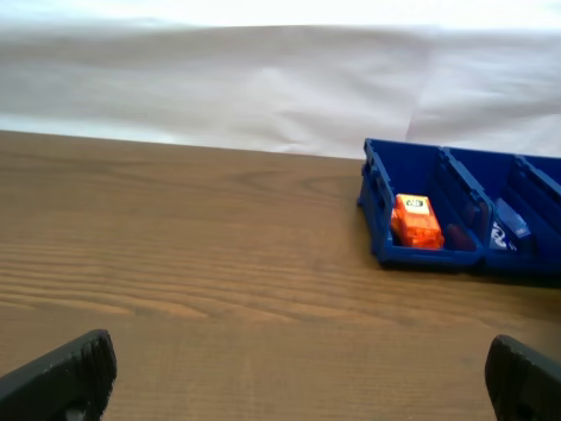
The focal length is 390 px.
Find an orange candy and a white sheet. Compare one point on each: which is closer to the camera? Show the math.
Orange candy: pixel (415, 225), depth ≈ 38.9 cm
White sheet: pixel (275, 76), depth ≈ 55.8 cm
Compare the depths: 38.9 < 55.8
Closer: orange candy
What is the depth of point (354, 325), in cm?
33.1
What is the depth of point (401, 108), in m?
0.578
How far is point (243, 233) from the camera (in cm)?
42.8
